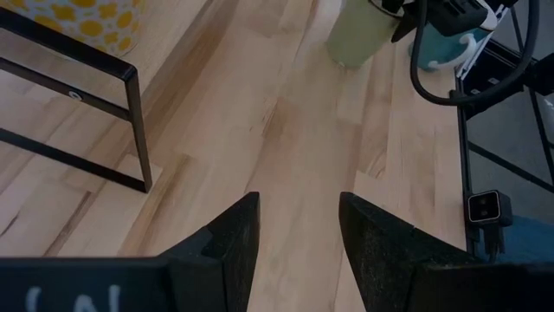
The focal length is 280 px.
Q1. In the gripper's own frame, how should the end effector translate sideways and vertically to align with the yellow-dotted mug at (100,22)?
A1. Left: 4.4 inches; up: 2.9 inches.

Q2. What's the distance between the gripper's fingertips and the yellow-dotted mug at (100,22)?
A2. Around 6.2 inches.

